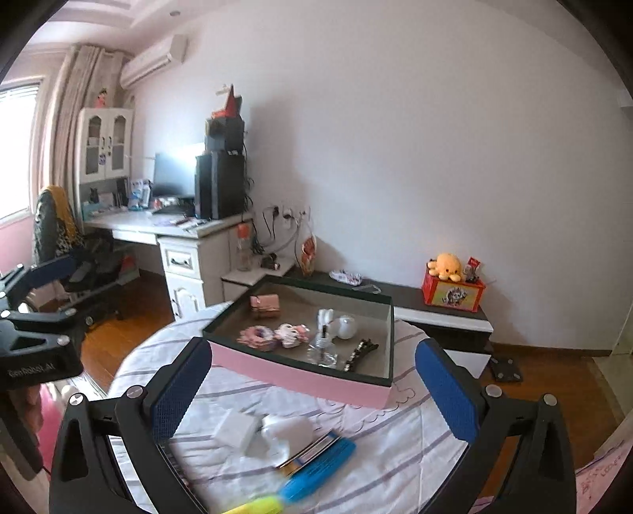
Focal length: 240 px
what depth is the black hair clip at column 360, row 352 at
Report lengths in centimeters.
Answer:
37.1 cm
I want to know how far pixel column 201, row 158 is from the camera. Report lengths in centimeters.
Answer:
108.4 cm
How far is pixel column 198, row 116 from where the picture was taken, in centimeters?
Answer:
136.3 cm
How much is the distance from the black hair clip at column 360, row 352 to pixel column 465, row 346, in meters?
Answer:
0.977 m
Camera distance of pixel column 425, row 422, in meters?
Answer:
0.250 m
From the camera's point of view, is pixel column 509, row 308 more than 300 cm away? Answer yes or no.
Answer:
no
